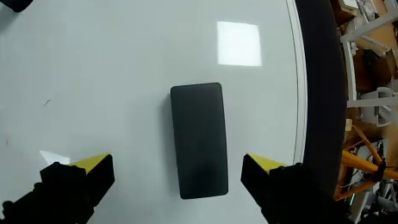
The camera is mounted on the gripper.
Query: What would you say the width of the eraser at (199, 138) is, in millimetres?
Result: 45 millimetres
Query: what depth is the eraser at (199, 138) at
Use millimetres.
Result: 152 millimetres
